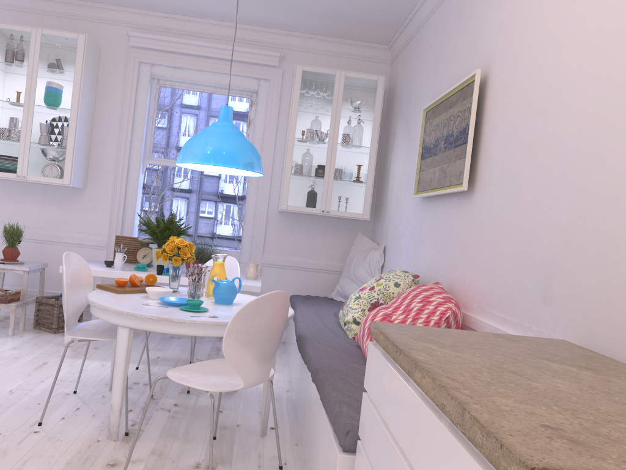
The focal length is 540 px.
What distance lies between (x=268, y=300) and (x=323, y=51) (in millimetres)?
3649

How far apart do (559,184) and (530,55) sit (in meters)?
0.69

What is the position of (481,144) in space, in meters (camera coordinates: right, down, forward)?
(0.87, -0.47, 2.80)

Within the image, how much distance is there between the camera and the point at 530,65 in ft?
7.72

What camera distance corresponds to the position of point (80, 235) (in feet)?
16.6

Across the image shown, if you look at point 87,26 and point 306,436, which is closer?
point 306,436

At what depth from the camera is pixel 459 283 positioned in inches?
114

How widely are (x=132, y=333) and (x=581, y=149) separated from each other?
6.81ft

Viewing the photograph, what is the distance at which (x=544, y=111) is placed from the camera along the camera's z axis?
7.16 ft

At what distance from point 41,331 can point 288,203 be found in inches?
92.3

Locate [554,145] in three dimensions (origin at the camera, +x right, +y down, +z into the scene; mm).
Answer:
(926, -341, 2076)

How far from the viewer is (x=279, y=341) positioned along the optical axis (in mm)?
2340

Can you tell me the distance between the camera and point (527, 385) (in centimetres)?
113

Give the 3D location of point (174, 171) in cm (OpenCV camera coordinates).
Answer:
(-214, -98, 839)

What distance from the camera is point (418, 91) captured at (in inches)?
164

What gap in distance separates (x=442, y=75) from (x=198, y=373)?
2.47m

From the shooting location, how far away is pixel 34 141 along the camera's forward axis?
462cm

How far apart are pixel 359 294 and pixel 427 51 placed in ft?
6.35

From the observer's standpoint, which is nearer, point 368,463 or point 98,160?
point 368,463

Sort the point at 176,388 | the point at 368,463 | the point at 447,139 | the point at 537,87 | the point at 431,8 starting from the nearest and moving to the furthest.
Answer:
1. the point at 368,463
2. the point at 537,87
3. the point at 447,139
4. the point at 176,388
5. the point at 431,8

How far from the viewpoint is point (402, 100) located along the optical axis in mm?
4669

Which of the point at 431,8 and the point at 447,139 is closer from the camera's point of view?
the point at 447,139

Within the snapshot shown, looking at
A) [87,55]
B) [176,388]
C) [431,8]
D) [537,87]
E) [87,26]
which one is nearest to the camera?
[537,87]
